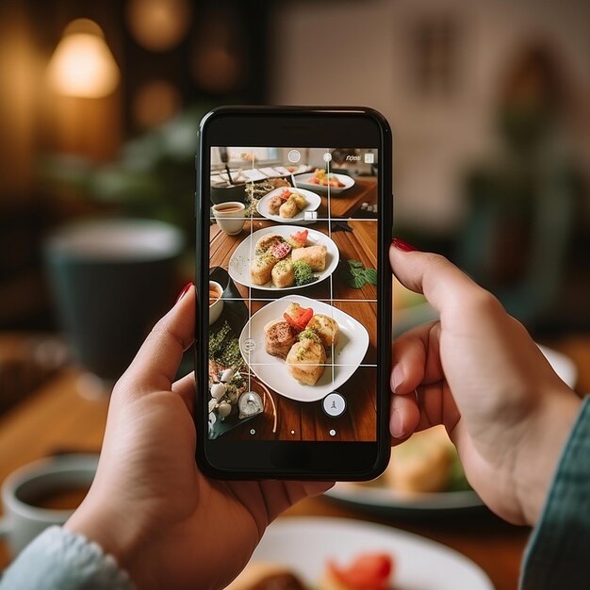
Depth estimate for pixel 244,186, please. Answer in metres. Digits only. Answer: 0.477
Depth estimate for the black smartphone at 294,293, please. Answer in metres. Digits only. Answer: 0.473
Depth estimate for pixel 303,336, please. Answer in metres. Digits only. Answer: 0.470
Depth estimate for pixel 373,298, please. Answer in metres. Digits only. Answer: 0.479
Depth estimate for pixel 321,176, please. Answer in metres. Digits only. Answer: 0.480
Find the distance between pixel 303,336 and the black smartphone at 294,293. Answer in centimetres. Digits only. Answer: 1.7
